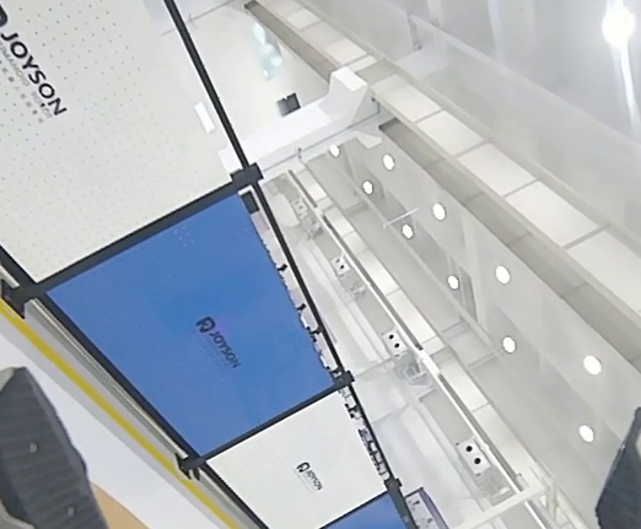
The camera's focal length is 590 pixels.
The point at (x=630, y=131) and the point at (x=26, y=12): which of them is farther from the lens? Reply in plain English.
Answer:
I think the point at (x=630, y=131).
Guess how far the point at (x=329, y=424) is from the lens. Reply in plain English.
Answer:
The point at (x=329, y=424) sits about 3.6 meters away.
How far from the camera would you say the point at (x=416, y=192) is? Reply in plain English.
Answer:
I'd estimate 9.0 meters.
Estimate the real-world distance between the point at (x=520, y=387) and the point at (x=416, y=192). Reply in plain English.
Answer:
Around 3.2 meters, point to point.
